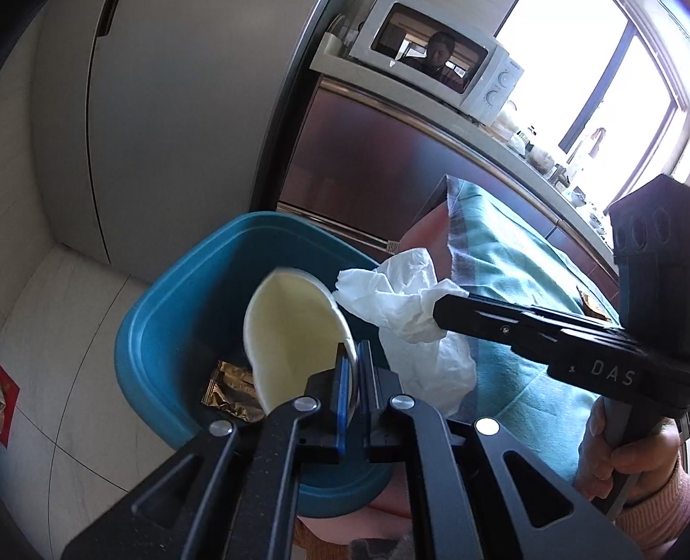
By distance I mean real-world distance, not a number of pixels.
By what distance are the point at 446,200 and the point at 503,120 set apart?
0.608 m

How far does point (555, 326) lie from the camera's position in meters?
0.089

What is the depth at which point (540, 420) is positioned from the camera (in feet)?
0.413

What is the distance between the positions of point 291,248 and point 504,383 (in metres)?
0.203

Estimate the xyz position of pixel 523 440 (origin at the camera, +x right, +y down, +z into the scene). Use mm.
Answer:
(102, 92, 111)

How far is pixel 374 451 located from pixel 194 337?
0.682 ft

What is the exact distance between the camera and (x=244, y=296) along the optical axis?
0.859ft

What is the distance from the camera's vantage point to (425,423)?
2.66 inches

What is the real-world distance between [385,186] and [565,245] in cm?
60.6

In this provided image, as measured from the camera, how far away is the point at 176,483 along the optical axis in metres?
0.044

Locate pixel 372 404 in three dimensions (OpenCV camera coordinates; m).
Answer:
(0.009, 0.040, 0.082)

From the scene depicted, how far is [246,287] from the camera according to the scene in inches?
10.10

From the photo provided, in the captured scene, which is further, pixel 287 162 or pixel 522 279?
pixel 287 162

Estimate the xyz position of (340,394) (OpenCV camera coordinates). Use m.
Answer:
(-0.002, 0.039, 0.087)

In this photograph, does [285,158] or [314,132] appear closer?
[314,132]

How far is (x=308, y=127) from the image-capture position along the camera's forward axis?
0.509 metres

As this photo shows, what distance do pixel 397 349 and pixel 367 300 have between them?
4.0 centimetres

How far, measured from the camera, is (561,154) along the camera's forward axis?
86.8cm

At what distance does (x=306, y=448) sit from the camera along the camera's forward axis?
0.065m

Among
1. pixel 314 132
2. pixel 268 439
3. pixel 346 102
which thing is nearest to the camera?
pixel 268 439

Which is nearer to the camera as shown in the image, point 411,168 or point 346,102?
point 346,102

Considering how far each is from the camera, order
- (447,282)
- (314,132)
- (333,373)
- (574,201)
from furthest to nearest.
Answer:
(574,201) → (314,132) → (447,282) → (333,373)

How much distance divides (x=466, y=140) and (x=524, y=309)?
50.5cm
